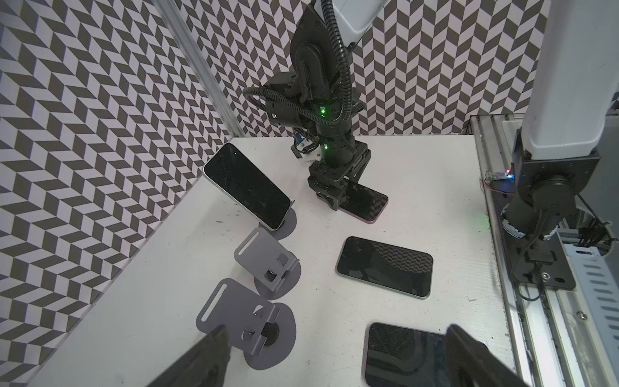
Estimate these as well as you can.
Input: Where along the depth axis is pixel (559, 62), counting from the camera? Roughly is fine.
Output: 18 cm from the camera.
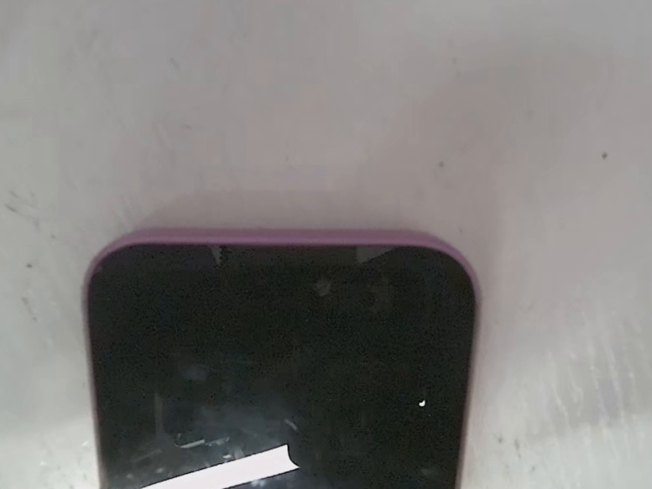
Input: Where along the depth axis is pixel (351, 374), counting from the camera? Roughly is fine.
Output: 11 cm from the camera.
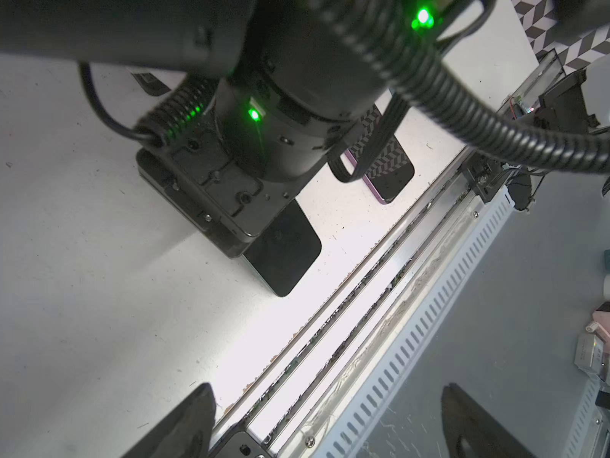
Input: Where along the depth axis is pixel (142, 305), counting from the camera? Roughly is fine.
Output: 21 cm from the camera.
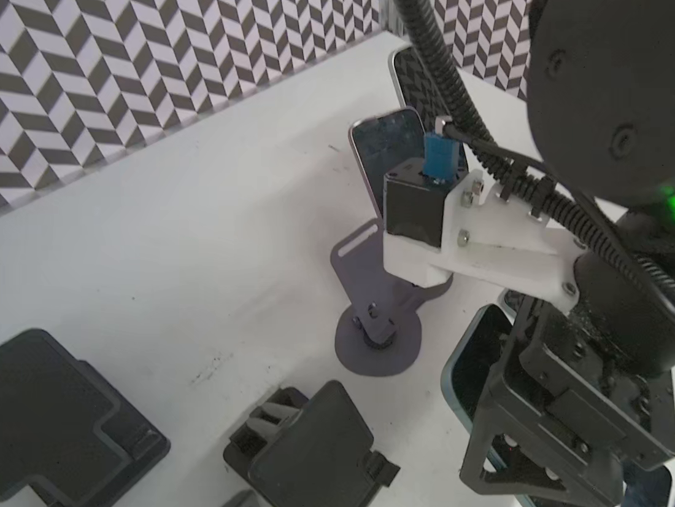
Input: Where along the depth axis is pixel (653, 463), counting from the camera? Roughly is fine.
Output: 12 cm from the camera.
